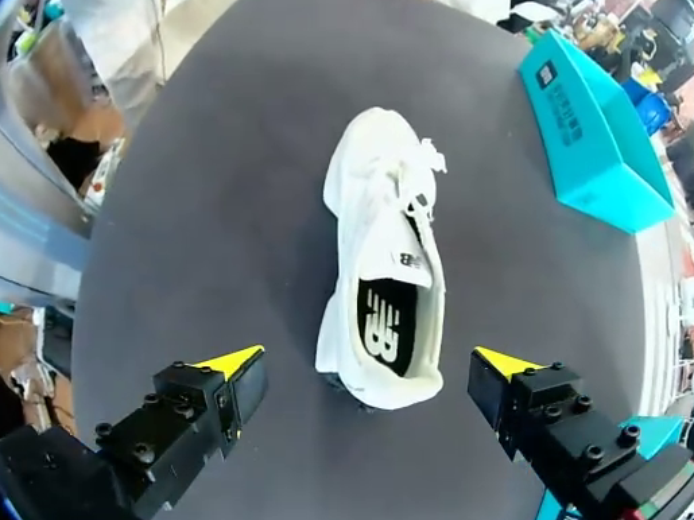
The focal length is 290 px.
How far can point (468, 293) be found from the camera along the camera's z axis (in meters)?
0.296

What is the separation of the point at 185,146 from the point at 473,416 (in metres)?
0.464

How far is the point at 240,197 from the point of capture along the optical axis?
0.284m

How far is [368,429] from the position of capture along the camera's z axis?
0.803 feet

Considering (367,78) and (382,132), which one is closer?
(382,132)

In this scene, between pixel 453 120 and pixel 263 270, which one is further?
pixel 453 120

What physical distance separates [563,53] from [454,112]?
28.7 cm

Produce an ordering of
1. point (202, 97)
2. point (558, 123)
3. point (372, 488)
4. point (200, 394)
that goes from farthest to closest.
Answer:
point (558, 123) > point (202, 97) > point (372, 488) > point (200, 394)

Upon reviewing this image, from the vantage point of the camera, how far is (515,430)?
62mm

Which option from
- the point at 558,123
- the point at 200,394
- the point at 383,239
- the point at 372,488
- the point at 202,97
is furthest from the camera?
the point at 558,123

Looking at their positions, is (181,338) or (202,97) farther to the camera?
(202,97)

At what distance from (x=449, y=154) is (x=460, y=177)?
0.036m

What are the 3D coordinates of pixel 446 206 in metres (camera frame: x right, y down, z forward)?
(0.118, -0.063, 0.319)

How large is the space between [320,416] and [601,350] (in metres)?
0.445

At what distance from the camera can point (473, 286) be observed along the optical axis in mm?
299

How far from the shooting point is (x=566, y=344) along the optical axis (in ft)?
0.982

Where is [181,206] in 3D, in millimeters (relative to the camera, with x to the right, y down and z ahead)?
(-184, -56, 271)

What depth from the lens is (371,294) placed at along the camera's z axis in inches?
8.07

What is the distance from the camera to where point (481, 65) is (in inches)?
16.56

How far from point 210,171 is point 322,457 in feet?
1.065

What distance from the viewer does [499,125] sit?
0.376 m

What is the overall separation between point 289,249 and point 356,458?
0.223 metres

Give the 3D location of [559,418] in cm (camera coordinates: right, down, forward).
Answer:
(5.2, 4.1, 4.8)
